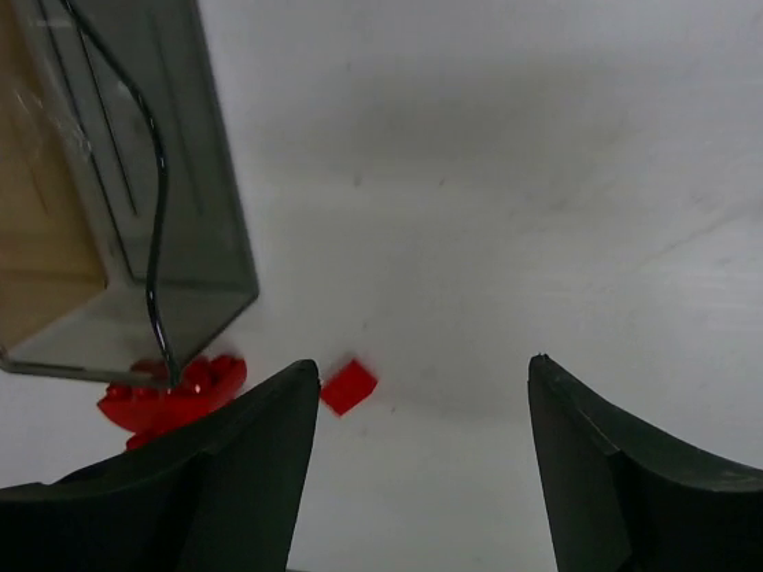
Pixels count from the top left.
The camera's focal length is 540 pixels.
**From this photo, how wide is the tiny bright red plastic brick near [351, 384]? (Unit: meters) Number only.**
0.018

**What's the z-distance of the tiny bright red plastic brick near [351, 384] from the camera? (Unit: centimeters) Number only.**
24.8

